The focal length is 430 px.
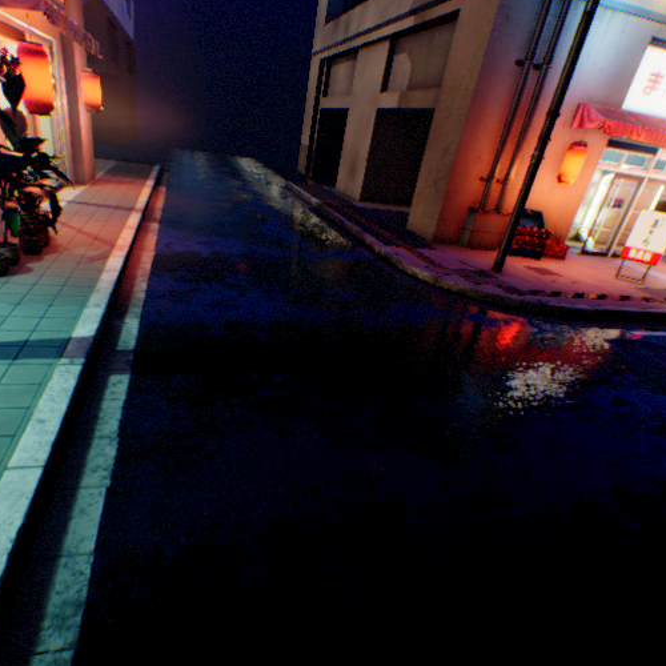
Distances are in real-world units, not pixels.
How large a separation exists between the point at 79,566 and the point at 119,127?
26536 millimetres

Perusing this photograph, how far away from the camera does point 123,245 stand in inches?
290

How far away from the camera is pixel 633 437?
4.89 meters

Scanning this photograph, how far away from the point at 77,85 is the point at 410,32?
33.0 feet

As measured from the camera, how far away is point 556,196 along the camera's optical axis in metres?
12.7

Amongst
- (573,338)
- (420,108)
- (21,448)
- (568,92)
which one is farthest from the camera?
(420,108)

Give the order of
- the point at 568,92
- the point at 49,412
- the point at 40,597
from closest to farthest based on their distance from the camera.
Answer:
the point at 40,597 → the point at 49,412 → the point at 568,92

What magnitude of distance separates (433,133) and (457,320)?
23.3ft

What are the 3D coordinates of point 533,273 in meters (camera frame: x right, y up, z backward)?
(4.69, 1.37, -10.60)

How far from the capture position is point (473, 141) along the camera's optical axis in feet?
36.7

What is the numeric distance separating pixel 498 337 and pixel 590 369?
129 cm

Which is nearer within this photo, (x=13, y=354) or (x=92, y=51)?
(x=13, y=354)

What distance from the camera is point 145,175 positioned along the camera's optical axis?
50.3 ft

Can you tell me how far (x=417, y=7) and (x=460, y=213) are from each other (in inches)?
256

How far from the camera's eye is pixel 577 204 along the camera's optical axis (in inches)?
512

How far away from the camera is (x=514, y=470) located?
396cm

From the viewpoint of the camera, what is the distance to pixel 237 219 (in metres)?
11.9

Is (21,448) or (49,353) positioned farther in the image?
(49,353)

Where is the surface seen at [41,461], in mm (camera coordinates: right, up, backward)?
(-2000, -884, -2729)

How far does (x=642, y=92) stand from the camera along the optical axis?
1230 centimetres

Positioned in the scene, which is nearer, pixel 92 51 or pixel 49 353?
pixel 49 353

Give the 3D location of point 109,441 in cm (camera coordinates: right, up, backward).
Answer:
(-182, -89, -329)

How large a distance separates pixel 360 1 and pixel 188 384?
20963 mm
